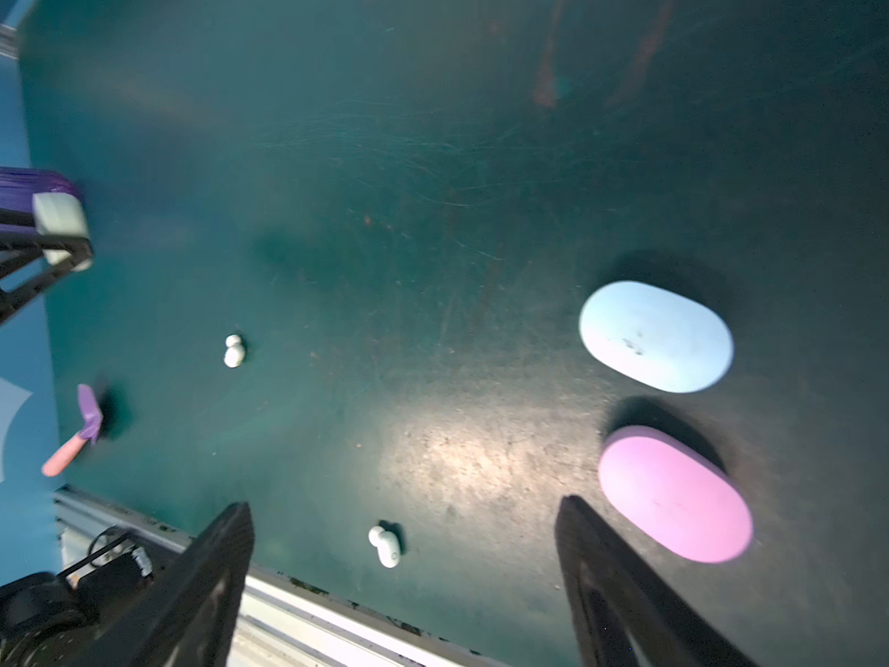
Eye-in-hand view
Question: Along the viewing direction, how far away is the light blue case near x=655, y=336? [cm]
Answer: 16.6

Question: For a 2 centimeters opening, is the pink case near x=674, y=501 narrow enough?
Answer: No

Question: Could you estimate how far the pink case near x=674, y=501 is from the camera? [cm]
Answer: 16.8

